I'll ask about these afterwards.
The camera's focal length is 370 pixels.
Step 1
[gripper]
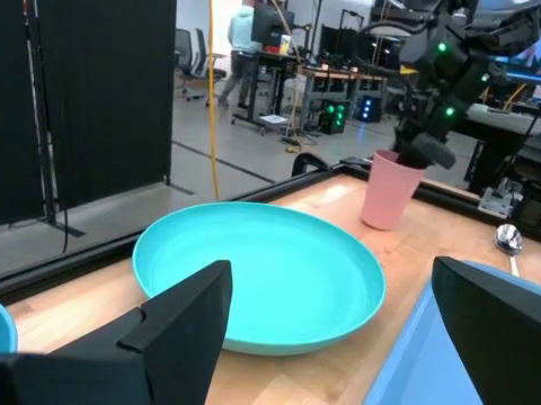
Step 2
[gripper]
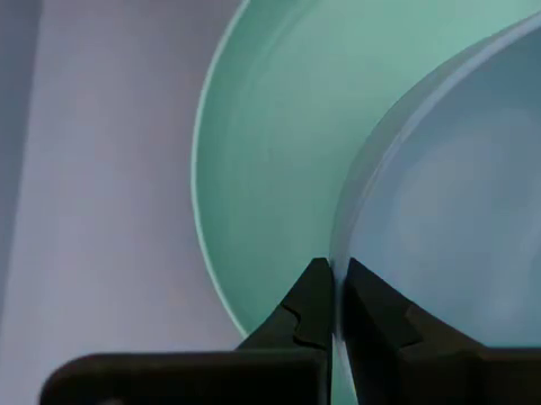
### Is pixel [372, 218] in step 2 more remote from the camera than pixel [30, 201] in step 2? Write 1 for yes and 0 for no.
0

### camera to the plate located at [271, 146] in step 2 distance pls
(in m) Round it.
0.18 m

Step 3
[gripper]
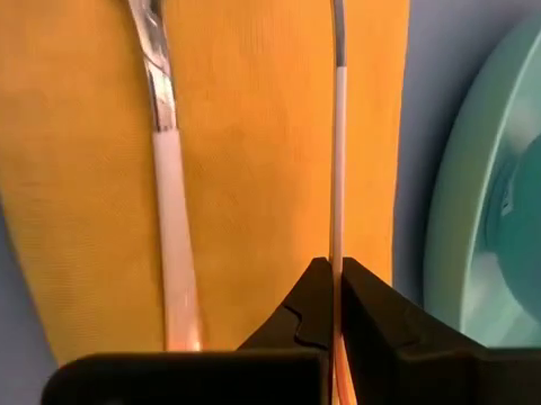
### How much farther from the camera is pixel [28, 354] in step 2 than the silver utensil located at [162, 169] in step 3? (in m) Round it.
0.09 m

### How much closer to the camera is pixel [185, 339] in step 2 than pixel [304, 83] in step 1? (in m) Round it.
4.53 m

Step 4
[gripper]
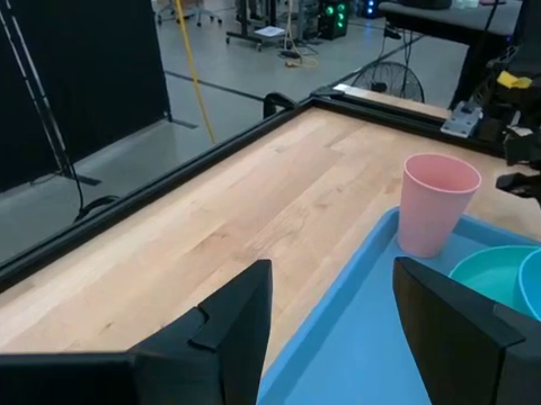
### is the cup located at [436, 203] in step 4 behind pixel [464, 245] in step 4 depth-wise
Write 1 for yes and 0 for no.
0

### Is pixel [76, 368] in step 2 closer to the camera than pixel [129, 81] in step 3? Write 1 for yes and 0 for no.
1

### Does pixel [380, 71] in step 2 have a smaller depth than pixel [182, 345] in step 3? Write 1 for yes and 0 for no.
0

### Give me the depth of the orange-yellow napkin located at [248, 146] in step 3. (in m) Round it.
0.11 m

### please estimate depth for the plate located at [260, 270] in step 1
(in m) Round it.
0.41 m

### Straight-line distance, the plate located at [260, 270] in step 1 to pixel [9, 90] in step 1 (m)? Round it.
1.91 m

